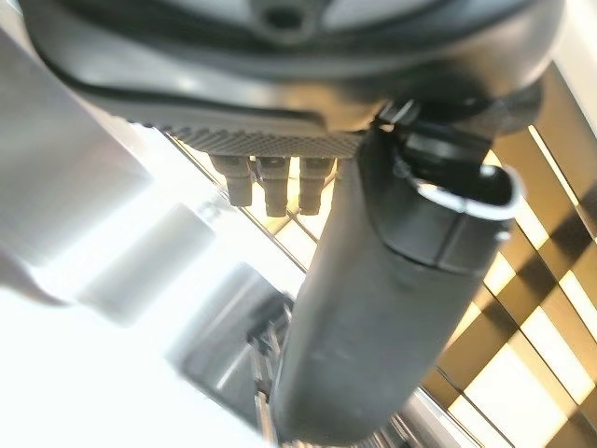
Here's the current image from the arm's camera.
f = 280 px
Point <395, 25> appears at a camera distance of 3.9 cm.
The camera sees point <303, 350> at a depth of 7.9 cm.
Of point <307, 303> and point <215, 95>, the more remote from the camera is point <307, 303>.
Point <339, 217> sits 6.1 cm from the camera.
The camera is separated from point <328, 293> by 6.7 cm.
